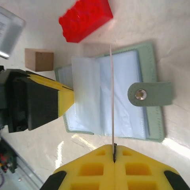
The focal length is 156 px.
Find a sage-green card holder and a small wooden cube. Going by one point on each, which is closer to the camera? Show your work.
Sage-green card holder: pixel (153, 119), depth ≈ 16.4 cm
Small wooden cube: pixel (39, 59), depth ≈ 22.6 cm
Compare the depths: 16.4 < 22.6
Closer to the camera: sage-green card holder
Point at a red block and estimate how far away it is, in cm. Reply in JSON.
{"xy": [86, 17], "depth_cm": 16.8}
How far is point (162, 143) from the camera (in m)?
0.169
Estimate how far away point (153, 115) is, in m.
0.163
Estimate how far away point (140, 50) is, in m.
0.162
